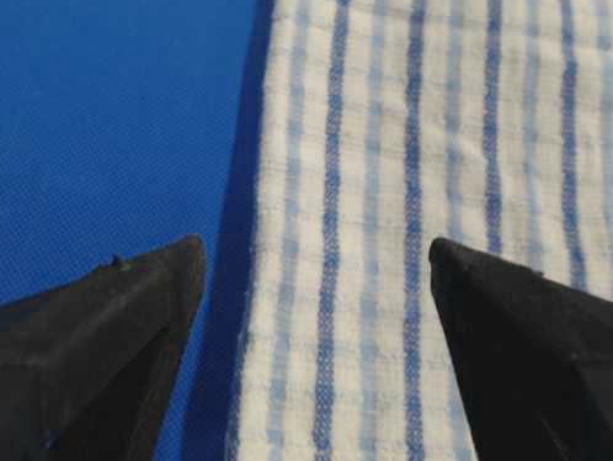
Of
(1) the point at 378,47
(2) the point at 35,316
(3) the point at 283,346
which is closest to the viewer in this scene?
(2) the point at 35,316

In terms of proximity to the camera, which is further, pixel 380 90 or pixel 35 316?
pixel 380 90

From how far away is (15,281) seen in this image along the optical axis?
0.224 meters

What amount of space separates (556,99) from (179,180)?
0.433 ft

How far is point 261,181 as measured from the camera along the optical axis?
0.787ft

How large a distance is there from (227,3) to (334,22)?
37 millimetres

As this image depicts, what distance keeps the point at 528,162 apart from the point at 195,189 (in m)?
0.111

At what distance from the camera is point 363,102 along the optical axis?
258mm

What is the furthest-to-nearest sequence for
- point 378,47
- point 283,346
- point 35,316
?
1. point 378,47
2. point 283,346
3. point 35,316

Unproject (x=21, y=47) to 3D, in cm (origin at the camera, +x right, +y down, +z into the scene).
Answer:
(-9.0, -5.8, 24.7)

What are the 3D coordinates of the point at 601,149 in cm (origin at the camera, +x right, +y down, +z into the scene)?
(10.1, -2.8, 26.7)

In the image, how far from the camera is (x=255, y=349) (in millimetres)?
220

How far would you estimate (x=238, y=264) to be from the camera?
0.235 meters

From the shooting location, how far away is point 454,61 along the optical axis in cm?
26.8

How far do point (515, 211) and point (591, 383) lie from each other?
0.582 feet

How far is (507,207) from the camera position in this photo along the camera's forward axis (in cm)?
25.5

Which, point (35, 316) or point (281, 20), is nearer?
point (35, 316)

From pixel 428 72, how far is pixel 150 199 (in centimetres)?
10.3

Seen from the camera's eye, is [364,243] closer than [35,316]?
No

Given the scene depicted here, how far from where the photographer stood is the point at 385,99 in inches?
10.27

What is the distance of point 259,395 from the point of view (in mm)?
217

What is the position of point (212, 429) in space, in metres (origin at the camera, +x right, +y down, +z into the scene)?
(-0.026, 0.056, 0.219)
